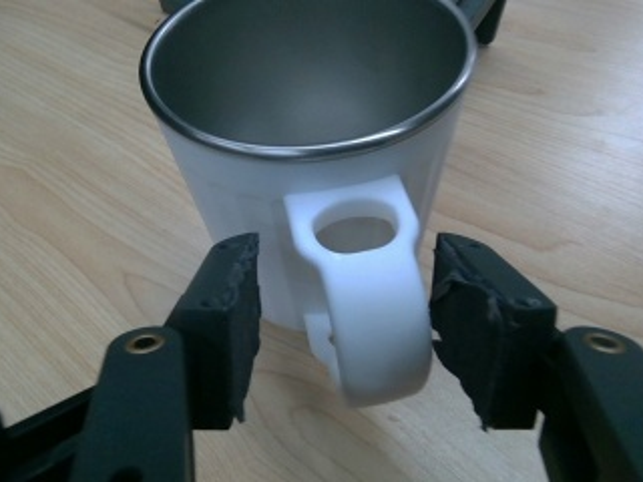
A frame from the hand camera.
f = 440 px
Q: Okay, the handle at (368, 302) versus the spot at pixel (579, 388): which one's closer to the camera?
A: spot at pixel (579, 388)
Q: Not the pixel distance, the real one: how far is the handle at (368, 302) from the spot at pixel (320, 173) (centimetres)?
A: 3
Q: Quick one: how much further out is the spot at pixel (195, 223) than the white mug at (308, 151) (centimetres)?
A: 12
Q: Estimate how far from the lens the spot at pixel (493, 350) is. Give it in centimetres.
A: 7
